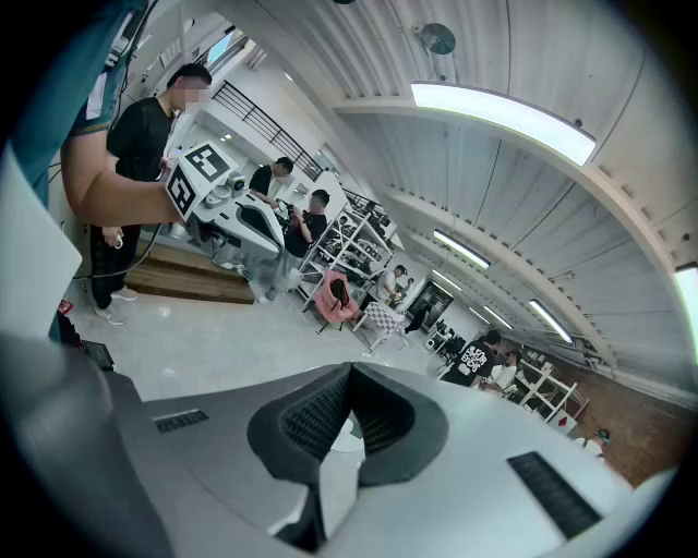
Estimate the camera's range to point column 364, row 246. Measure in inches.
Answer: 189.4
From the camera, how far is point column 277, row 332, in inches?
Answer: 99.7
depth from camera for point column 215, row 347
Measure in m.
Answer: 1.577
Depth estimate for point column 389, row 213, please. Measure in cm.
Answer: 555.8
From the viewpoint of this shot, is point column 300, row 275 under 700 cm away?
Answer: yes
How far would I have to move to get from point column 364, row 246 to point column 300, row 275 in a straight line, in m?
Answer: 2.037
